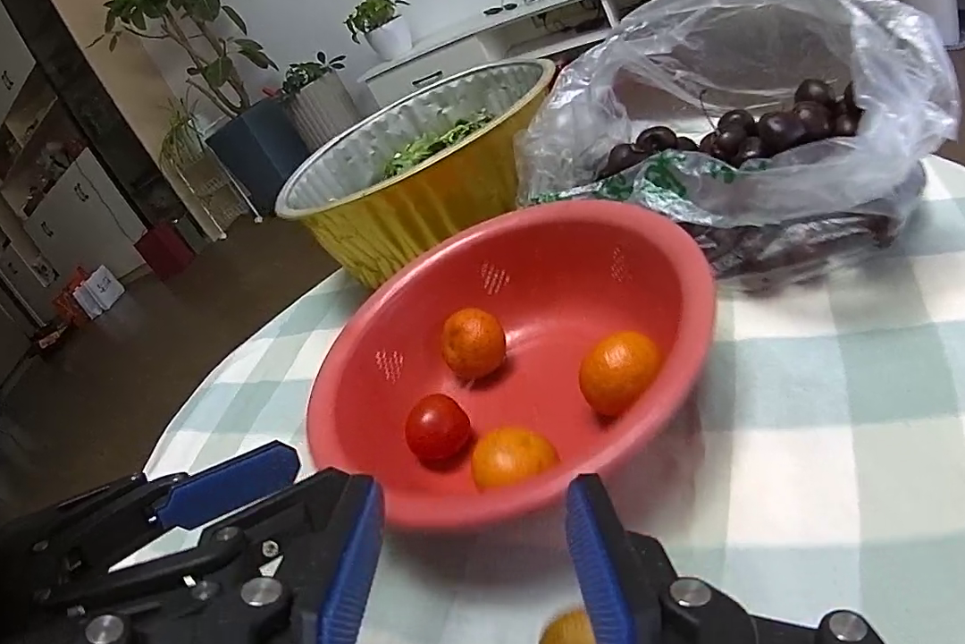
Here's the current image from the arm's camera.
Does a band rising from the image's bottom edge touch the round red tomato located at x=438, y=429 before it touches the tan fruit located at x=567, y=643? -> no
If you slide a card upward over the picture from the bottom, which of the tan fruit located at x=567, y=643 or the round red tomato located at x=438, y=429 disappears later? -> the round red tomato
